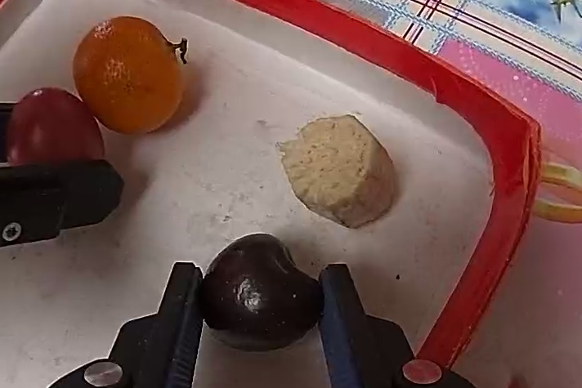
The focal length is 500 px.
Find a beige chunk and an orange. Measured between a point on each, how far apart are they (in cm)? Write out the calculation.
Beige chunk: at (339, 171), depth: about 12.1 cm
Orange: at (126, 64), depth: about 13.4 cm
Difference across the image: about 6.3 cm
Depth difference = 13.4 - 12.1 = 1.3 cm
Straight-line distance = sqrt(difference across the image^2 + depth difference^2) = sqrt(6.3^2 + 1.3^2) = 6.4 cm
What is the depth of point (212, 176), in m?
0.151
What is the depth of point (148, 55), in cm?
13.6
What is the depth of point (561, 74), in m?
0.146
